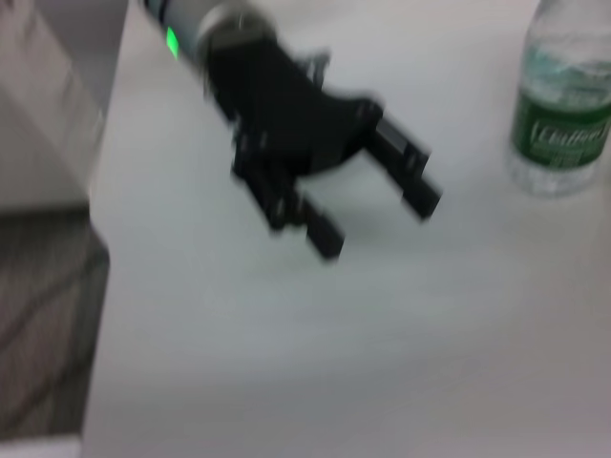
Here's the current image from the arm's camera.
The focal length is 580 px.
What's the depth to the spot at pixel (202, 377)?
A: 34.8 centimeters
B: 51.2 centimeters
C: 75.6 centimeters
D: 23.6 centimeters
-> A
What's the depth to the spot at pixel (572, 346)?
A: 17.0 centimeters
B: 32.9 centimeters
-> B
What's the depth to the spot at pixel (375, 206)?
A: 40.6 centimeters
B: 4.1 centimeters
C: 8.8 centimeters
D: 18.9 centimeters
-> A
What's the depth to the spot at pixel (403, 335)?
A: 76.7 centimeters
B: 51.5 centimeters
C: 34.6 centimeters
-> C
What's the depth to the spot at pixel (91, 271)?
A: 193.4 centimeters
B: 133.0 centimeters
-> B
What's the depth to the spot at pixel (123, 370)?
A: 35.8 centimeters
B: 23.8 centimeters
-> A
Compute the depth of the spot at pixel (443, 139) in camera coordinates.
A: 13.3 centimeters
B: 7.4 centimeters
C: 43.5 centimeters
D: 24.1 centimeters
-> C
